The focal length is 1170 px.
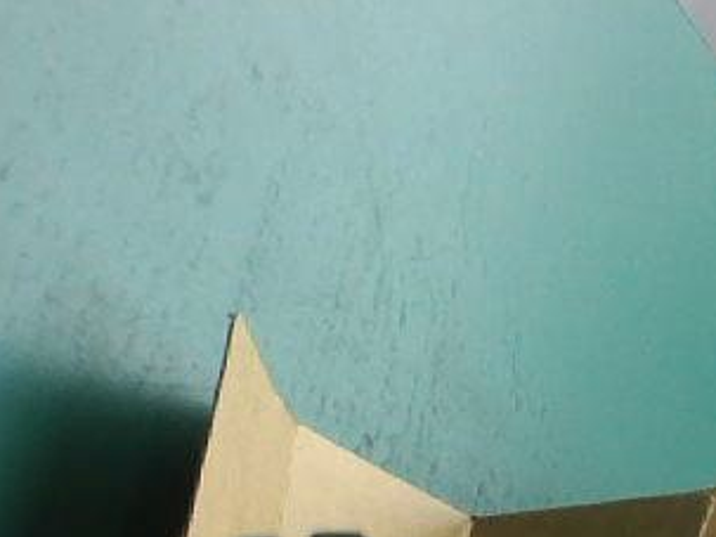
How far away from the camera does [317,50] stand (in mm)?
428

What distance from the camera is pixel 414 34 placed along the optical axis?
1.570 feet

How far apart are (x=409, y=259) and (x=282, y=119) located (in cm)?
8.2

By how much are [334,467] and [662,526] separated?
103 mm

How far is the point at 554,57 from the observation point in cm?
56.7

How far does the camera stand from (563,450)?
0.525m

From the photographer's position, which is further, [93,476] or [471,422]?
[471,422]

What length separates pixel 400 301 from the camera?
44.7cm

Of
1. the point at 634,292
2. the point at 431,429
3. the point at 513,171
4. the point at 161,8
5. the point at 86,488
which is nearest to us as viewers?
the point at 86,488

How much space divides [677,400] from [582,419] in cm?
10.2

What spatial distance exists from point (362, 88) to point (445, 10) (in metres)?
0.074

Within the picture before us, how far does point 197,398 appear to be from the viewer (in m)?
0.359

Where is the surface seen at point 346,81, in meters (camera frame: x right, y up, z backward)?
(-0.005, 0.070, -0.439)

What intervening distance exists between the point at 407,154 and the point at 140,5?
5.43 inches

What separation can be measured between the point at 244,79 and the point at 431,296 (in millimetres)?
121

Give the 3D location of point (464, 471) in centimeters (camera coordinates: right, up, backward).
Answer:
(4.2, -8.1, -46.4)

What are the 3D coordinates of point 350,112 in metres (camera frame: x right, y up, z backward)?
(-0.003, 0.058, -0.439)

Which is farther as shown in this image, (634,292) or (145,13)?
(634,292)

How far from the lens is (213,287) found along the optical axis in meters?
0.371

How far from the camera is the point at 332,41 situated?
0.435 m

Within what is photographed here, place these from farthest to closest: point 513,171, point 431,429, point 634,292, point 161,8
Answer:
1. point 634,292
2. point 513,171
3. point 431,429
4. point 161,8

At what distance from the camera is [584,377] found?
0.549 m

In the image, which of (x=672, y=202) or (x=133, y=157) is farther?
(x=672, y=202)
